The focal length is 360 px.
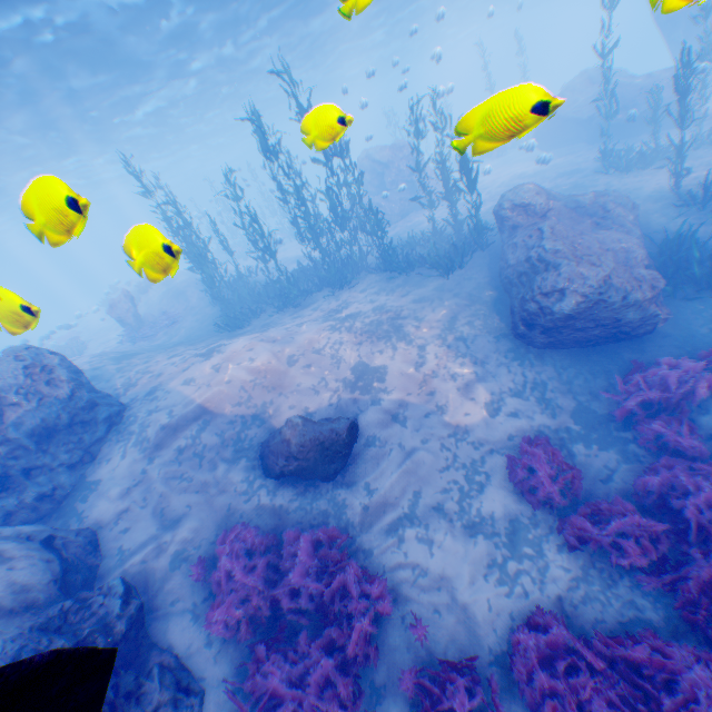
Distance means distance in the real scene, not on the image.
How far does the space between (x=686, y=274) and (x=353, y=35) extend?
3251cm

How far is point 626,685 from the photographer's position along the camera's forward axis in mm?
4340

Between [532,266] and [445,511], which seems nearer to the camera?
[445,511]

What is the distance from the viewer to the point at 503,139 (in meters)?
2.84

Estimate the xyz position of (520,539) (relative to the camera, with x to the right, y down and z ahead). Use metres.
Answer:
(3.01, 3.36, 6.53)

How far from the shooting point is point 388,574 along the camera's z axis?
21.5ft

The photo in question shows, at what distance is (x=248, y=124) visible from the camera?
46.1 metres

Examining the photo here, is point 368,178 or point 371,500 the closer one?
point 371,500

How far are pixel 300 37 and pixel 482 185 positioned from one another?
653 inches

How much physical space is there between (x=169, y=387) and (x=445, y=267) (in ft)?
32.3

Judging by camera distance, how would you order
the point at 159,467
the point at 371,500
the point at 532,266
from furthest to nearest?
the point at 532,266
the point at 159,467
the point at 371,500

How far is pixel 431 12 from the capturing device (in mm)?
32312

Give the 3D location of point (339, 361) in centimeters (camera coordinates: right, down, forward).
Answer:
(-47, 15, 1041)

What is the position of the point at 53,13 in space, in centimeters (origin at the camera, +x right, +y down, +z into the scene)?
(-1108, -1254, 1305)

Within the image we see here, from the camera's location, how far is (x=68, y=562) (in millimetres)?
6715

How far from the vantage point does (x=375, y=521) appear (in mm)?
7309

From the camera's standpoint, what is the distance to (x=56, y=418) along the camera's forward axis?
9.05 metres

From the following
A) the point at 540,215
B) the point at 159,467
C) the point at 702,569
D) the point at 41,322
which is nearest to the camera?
the point at 702,569

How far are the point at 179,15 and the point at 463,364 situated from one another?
20.6m

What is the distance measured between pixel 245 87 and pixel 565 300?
34.5 m

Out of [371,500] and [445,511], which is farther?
[371,500]

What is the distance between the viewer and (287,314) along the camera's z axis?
15.5 metres

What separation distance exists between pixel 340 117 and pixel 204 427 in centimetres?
806
